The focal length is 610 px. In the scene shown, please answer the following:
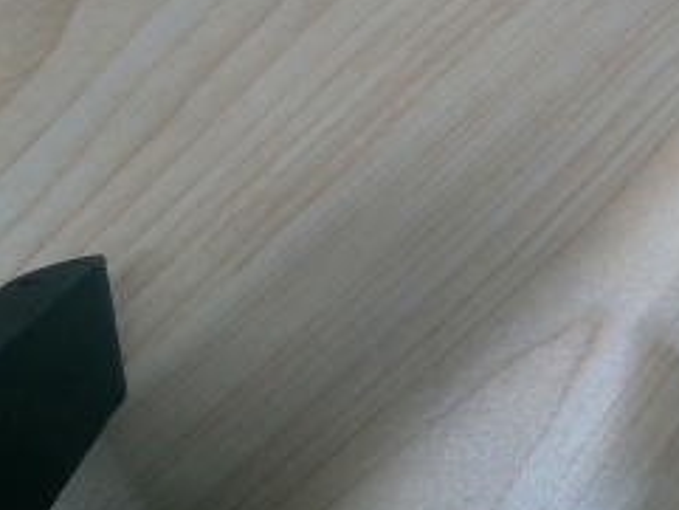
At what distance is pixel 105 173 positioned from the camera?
132mm

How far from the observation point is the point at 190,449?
0.105 m

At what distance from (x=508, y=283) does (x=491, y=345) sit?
0.52 inches

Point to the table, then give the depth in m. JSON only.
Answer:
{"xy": [362, 221], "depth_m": 0.124}

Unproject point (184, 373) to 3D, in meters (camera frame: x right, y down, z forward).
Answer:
(-0.028, 0.022, 0.111)

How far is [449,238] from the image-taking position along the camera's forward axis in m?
0.122

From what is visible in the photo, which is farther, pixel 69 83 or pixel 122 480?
pixel 69 83

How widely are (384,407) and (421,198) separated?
0.044 meters

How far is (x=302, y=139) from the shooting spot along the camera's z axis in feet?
0.440

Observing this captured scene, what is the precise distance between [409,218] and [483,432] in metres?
0.044

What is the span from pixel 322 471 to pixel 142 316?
45 mm

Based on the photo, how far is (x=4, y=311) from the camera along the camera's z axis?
7.3cm

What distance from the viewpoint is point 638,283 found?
0.116m

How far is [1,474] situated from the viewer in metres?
0.065

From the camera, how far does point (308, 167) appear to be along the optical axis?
0.131 m

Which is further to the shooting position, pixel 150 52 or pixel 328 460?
pixel 150 52

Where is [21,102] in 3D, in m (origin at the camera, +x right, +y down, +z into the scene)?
(-0.071, -0.034, 0.141)

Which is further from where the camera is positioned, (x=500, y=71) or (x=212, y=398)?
(x=500, y=71)
